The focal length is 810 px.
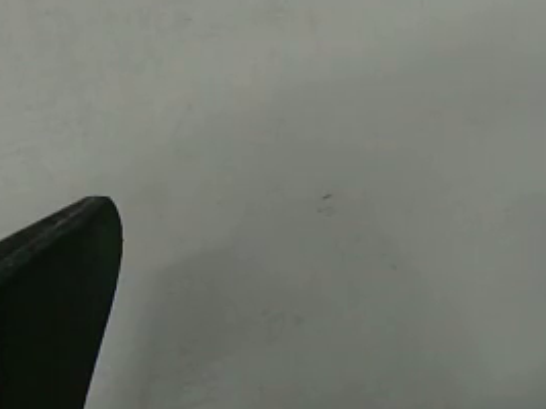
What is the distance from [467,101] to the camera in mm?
210

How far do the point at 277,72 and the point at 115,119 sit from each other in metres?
0.043

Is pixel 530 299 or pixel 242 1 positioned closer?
pixel 530 299

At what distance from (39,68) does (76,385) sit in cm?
9.7

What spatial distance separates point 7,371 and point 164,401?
7.1 cm

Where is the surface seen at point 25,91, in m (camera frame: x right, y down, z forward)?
(-0.061, -0.029, 0.205)

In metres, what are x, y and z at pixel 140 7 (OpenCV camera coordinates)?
(-0.035, -0.053, 0.216)

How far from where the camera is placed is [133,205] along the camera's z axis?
0.196 m

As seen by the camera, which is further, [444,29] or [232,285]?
[444,29]

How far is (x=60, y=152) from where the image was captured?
0.655 feet

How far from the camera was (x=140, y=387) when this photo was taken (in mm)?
181

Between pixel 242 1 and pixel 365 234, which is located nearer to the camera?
pixel 365 234

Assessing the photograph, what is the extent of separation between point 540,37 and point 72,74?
5.02 inches

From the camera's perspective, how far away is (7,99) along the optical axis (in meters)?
0.204

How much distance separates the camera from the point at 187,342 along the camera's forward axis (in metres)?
0.185

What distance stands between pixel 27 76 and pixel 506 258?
12.7cm

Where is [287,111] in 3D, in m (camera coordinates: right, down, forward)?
(0.004, -0.024, 0.206)

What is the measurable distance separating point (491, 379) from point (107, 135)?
108 mm

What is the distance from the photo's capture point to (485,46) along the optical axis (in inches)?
8.54

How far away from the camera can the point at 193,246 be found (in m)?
0.192

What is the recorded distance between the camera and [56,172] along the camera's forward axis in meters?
0.198
